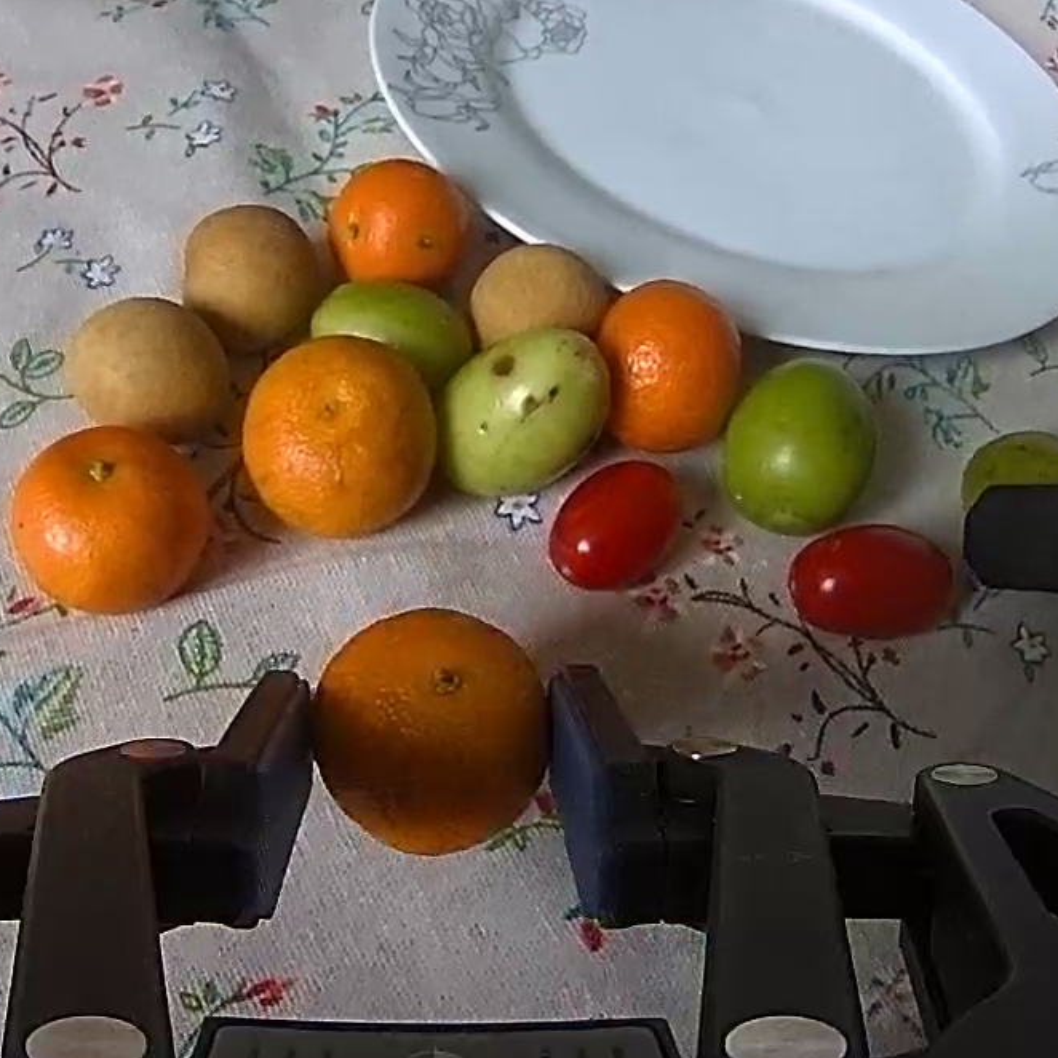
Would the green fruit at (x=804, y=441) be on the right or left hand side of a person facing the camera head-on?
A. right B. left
B
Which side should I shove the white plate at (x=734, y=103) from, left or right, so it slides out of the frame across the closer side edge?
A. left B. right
A
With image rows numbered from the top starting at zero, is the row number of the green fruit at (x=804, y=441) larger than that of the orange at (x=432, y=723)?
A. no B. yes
A
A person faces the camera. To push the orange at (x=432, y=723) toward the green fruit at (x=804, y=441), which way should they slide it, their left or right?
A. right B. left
B
